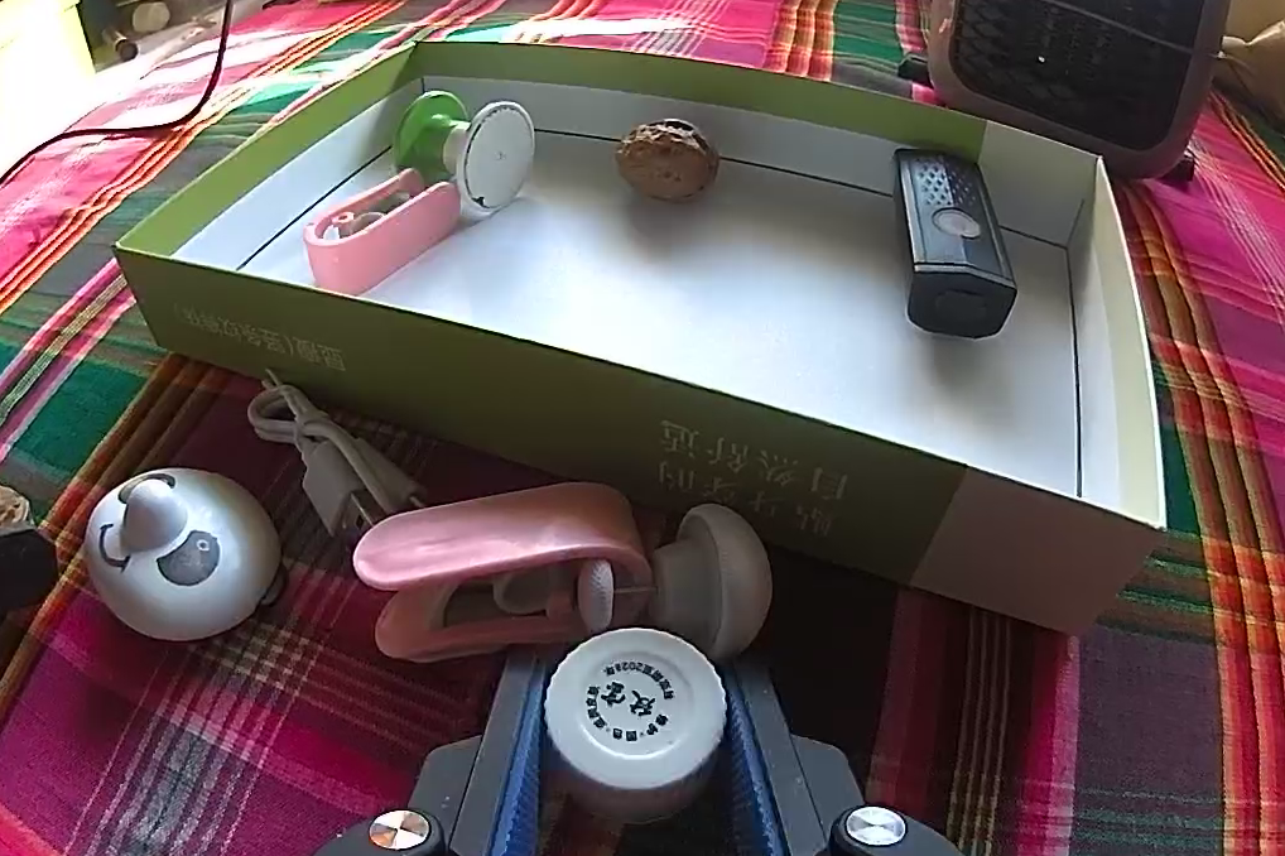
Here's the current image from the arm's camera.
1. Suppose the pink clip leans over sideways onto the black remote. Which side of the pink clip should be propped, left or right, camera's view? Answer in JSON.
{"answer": "right"}
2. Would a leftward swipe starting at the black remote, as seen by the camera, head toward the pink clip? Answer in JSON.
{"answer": "yes"}
